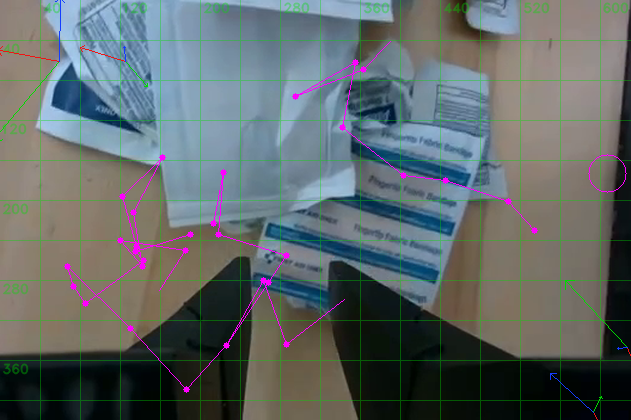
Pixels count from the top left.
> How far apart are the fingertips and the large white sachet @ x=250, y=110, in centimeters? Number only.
4.8
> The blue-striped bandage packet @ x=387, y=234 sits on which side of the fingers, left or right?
right
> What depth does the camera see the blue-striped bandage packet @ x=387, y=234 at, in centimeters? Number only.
11.9
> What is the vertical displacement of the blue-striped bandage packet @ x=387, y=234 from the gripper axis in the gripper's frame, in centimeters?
0.7 up
